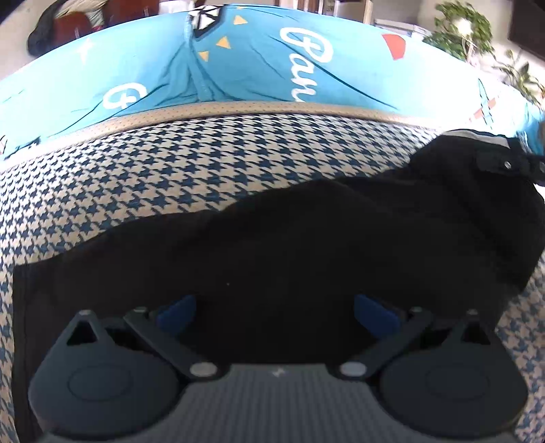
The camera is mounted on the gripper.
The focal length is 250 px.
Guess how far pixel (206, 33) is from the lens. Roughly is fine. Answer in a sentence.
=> From where the picture was taken, pixel (206, 33) is about 0.28m away.
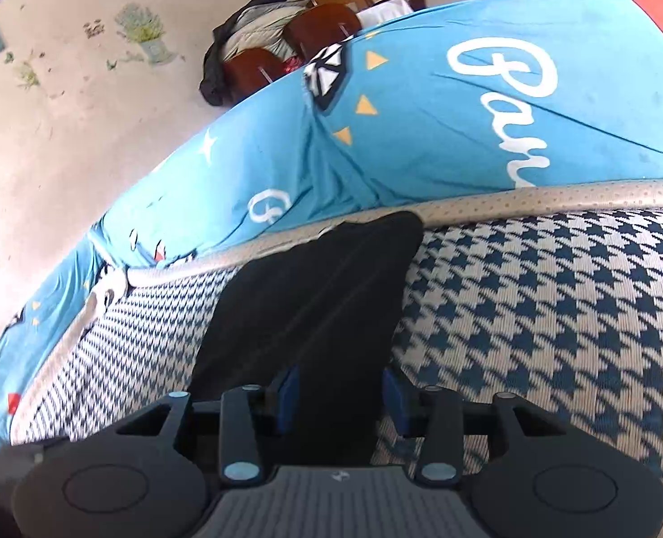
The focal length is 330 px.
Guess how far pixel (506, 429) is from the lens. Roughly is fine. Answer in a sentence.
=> From where the picture was taken, pixel (506, 429) is about 0.06m away.
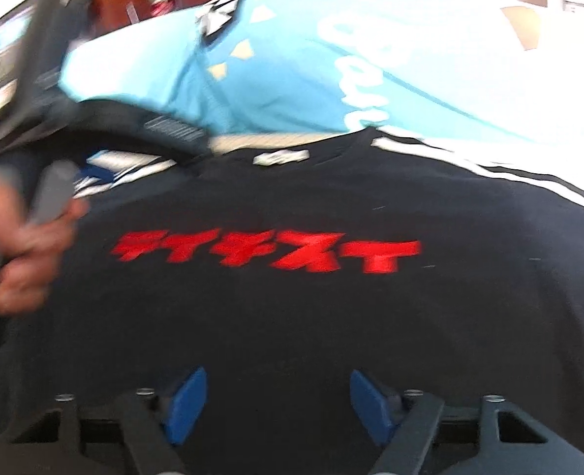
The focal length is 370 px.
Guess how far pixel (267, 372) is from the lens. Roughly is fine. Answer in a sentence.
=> From where the picture was taken, pixel (267, 372) is about 0.17m away.
